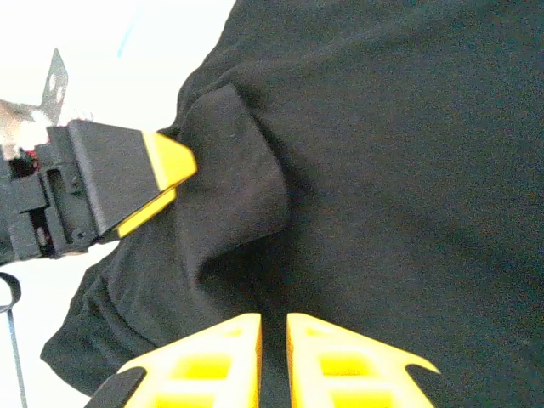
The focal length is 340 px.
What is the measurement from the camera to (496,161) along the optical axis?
13.1cm

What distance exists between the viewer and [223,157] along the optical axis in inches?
8.09

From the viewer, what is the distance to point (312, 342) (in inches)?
2.84

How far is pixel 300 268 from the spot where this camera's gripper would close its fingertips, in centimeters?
8.4

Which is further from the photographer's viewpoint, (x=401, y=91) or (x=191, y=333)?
(x=191, y=333)

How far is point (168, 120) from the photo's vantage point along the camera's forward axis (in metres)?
0.309

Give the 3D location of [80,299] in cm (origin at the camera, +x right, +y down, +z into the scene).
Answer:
(-16.3, 8.2, 28.8)

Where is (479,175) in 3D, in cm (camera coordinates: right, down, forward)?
(8.6, -1.2, 13.4)

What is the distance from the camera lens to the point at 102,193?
6.47 inches

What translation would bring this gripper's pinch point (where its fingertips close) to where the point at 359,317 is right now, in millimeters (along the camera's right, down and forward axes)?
(40, 16, 58)

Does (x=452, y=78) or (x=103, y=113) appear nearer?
(x=452, y=78)

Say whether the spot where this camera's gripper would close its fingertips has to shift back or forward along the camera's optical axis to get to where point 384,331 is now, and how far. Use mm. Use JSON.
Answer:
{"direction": "forward", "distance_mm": 50}

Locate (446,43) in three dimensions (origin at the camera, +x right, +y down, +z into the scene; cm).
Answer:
(8.4, -7.6, 15.5)

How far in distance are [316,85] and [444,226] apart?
0.112 m

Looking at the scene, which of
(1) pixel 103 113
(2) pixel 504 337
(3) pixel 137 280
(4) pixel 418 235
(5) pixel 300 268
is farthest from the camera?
(1) pixel 103 113

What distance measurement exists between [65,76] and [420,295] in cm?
25.1

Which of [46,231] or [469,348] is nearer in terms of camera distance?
[469,348]

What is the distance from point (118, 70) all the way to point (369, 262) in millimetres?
405

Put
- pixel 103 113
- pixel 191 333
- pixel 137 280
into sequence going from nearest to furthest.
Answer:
pixel 191 333
pixel 137 280
pixel 103 113

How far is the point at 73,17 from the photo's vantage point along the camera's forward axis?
46.9 cm

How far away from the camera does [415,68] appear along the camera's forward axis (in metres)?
0.163

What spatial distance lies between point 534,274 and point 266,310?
11.7 centimetres

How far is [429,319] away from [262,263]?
9.0 centimetres

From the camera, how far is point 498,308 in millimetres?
119

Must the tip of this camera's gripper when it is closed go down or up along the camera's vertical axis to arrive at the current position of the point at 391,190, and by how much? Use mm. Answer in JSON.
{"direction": "up", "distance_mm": 42}

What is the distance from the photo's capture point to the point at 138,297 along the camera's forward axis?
24.7 cm

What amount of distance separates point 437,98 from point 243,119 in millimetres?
112
